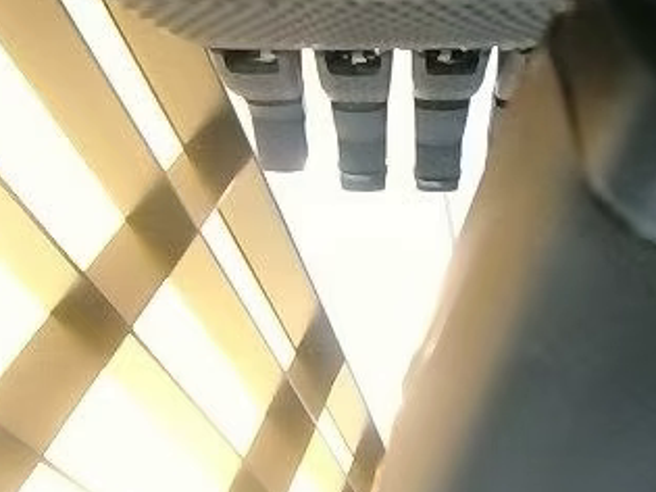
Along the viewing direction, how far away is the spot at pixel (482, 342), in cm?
6.0
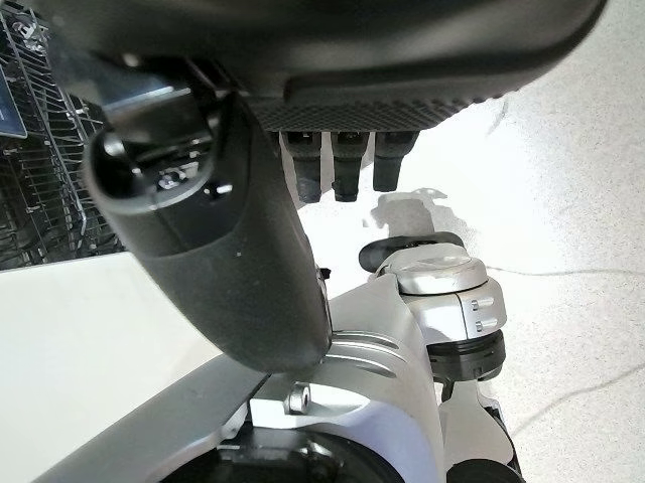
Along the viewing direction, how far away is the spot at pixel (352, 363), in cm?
11.7
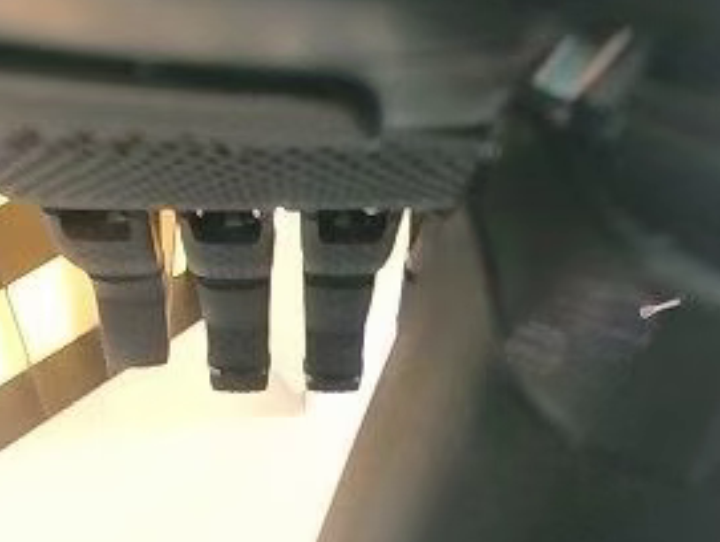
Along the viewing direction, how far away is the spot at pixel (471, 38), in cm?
5.5
